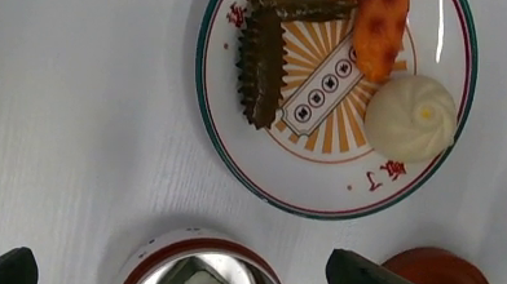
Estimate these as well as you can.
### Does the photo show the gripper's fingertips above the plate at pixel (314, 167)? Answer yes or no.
no

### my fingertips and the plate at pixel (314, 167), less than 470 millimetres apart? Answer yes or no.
yes

